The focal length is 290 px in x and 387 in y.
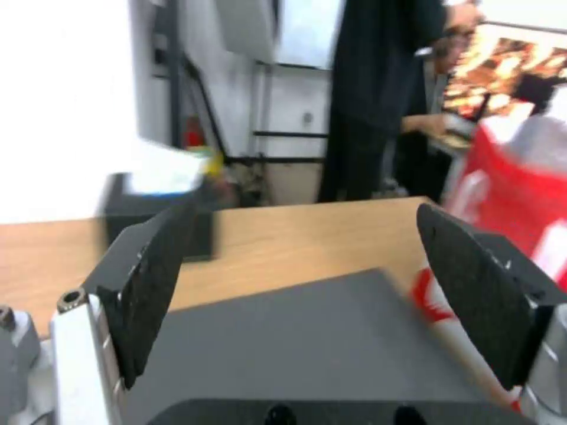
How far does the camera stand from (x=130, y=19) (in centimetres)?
58.5

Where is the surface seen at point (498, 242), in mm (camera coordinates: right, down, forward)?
(70, 7, 93)

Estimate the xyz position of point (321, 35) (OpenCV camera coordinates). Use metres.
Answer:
(0.366, -1.246, 2.667)

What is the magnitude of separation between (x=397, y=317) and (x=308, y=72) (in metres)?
2.562

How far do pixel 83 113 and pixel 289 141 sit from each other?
8.487ft

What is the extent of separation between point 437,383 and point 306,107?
2689mm

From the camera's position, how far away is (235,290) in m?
0.521

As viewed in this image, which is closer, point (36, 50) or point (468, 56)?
point (36, 50)

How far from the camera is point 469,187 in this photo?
378 mm

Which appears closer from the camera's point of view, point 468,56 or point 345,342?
point 345,342

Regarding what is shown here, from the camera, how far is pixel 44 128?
52.6cm

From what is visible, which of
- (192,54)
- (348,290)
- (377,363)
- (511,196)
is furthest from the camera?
(192,54)

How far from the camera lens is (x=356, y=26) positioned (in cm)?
109.4

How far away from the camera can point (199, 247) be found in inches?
20.97

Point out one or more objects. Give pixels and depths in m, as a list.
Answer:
- mat (283, 343): 0.453 m
- bag (520, 189): 0.319 m

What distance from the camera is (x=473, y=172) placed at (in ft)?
1.285

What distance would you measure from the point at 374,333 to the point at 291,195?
7.246 ft

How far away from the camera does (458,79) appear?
1640mm
